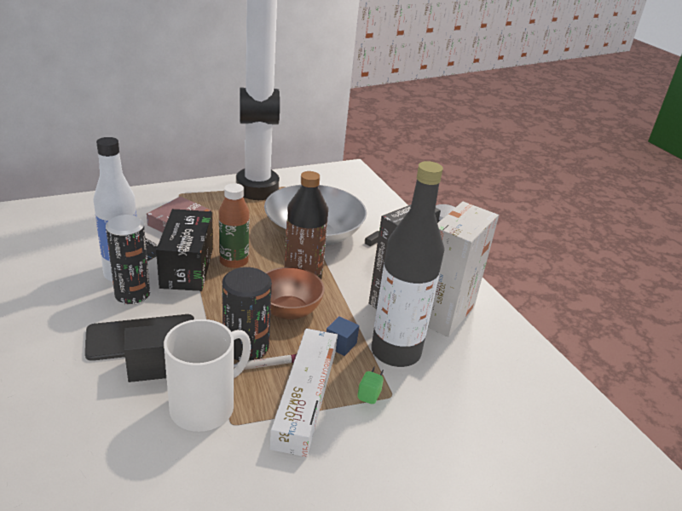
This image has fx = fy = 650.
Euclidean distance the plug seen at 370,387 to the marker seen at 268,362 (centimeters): 15.0
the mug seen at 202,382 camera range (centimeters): 75.3
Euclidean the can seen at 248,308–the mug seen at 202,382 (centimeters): 13.1
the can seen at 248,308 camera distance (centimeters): 85.0
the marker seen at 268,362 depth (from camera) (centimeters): 89.7
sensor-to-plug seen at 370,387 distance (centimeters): 84.5
